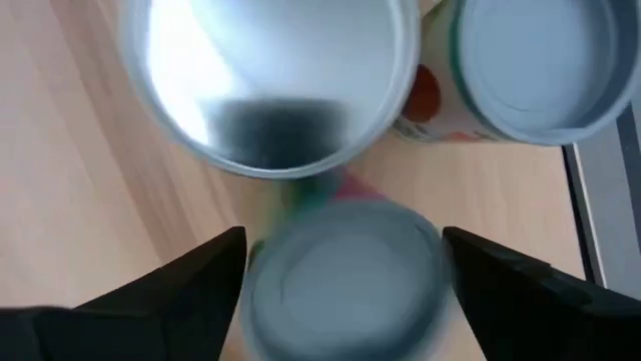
[request] Work out how the tool tip must move in its own frame to touch the can near (528, 71).
[reply] 5.3 cm right / 5.3 cm up / 0.8 cm forward.
